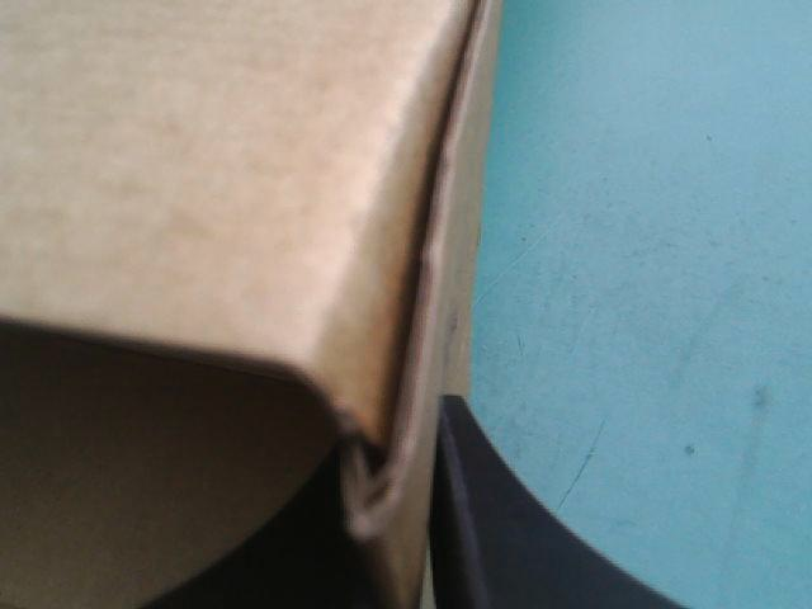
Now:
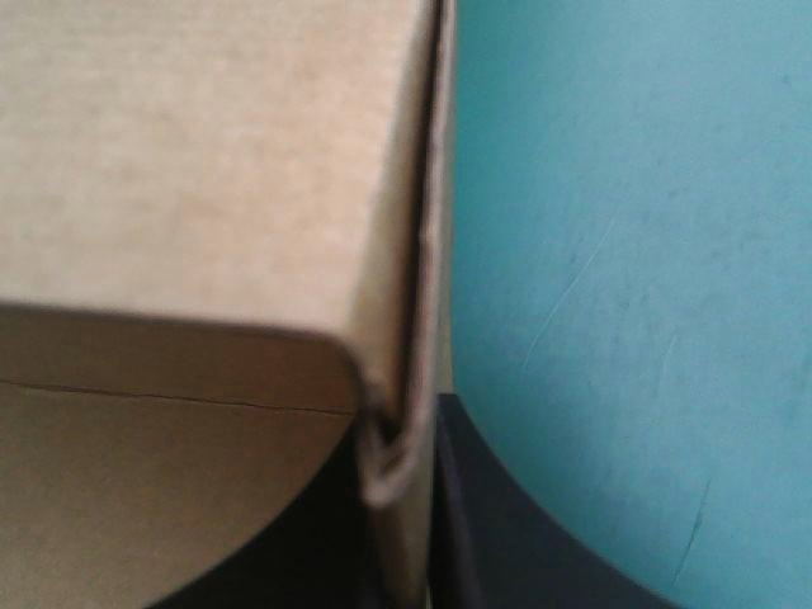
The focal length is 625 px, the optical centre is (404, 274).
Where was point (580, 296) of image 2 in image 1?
[522, 268]
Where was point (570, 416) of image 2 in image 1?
[498, 358]
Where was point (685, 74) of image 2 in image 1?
[633, 119]
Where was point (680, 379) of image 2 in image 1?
[593, 342]
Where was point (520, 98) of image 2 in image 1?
[499, 111]
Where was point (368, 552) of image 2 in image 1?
on the gripper
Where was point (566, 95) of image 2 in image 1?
[536, 116]
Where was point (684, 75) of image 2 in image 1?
[632, 119]
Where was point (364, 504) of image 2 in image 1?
on the gripper
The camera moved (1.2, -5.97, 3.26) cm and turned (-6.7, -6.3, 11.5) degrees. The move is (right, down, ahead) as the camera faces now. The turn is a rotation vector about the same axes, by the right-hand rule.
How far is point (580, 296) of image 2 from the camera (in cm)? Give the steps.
In image 1: (522, 268)
Lens distortion: small
With the camera's turn undone = (522, 268) rotated by (6.7, 6.3, -11.5) degrees = (585, 162)
Parallax in y = 162 - 296 = -134 px
Pixels from centre = 162 - 274 = -112 px
Depth = (focal length * move down - pixels from centre * move ahead) / parallax = (625 * (-5.97) - (-112) * 3.26) / (-134) = (-3731.25 - (-365.12)) / (-134) = -3366.13 / (-134) = 25.1 cm
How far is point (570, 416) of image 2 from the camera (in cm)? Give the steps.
In image 1: (498, 358)
Lens distortion: small
With the camera's turn undone = (498, 358) rotated by (6.7, 6.3, -11.5) degrees = (576, 258)
Parallax in y = 258 - 416 = -158 px
Pixels from centre = 258 - 274 = -16 px
Depth = (focal length * move down - pixels from centre * move ahead) / parallax = (625 * (-5.97) - (-16) * 3.26) / (-158) = (-3731.25 - (-52.16)) / (-158) = -3679.09 / (-158) = 23.3 cm
